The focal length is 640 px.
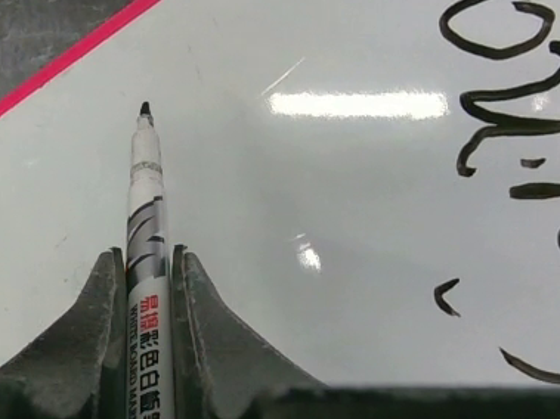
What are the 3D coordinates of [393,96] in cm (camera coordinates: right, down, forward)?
(3.4, -3.5, 20.8)

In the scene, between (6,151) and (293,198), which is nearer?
(293,198)

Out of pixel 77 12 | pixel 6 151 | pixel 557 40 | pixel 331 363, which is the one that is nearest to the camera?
pixel 557 40

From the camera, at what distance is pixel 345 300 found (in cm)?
21.6

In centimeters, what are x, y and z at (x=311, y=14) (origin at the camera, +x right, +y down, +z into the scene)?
(0.9, -6.4, 21.3)

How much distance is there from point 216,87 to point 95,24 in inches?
6.12

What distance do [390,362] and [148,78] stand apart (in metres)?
0.128

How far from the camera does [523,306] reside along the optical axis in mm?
202

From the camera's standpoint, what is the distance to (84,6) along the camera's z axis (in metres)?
0.342

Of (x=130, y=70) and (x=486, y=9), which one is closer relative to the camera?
(x=486, y=9)

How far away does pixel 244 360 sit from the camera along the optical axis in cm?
8.4

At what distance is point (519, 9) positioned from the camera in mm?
197

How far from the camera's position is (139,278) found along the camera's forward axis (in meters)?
0.118

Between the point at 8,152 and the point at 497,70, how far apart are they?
0.600 feet

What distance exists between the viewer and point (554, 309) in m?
0.200

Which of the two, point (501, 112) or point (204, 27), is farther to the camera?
point (204, 27)

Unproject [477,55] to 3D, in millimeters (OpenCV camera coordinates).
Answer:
(57, -46, 201)

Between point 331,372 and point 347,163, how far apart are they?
0.228ft

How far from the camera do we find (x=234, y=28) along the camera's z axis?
0.221 metres

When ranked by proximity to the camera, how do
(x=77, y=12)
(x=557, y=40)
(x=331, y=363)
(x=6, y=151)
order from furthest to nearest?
(x=77, y=12) > (x=6, y=151) > (x=331, y=363) > (x=557, y=40)

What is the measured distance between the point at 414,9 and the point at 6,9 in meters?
0.230

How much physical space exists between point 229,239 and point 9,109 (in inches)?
4.28

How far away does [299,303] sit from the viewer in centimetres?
22.1
